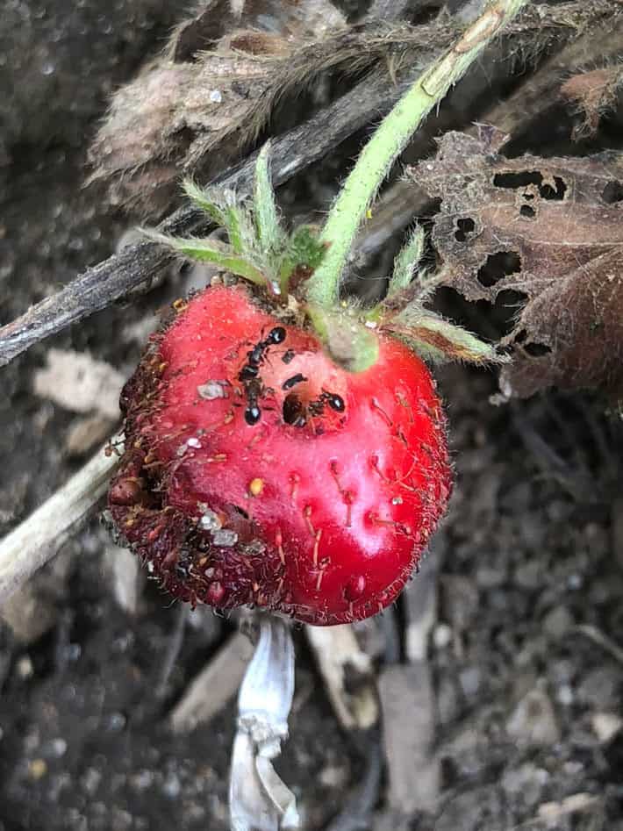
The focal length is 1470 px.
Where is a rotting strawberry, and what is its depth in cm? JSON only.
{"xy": [284, 430], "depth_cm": 8.5}
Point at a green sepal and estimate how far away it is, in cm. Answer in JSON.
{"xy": [440, 339], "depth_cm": 9.1}
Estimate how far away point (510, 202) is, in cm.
10.3
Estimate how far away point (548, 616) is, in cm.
12.4
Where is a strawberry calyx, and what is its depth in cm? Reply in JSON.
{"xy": [303, 260], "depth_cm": 8.6}
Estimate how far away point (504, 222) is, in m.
0.102
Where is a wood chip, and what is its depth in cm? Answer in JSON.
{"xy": [409, 737], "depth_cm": 12.0}
